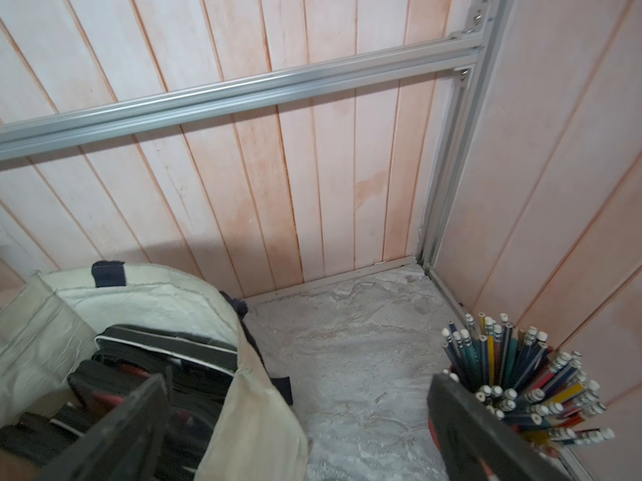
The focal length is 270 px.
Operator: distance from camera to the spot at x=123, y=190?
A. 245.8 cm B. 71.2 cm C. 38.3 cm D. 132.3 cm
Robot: C
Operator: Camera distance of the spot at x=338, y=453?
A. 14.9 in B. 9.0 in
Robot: A
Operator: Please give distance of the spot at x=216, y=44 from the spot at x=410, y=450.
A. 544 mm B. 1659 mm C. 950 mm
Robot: A
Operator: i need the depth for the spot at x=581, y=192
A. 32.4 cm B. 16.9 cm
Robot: A
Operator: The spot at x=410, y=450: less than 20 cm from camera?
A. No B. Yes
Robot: A
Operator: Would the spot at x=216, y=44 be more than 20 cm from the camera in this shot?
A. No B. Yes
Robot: B
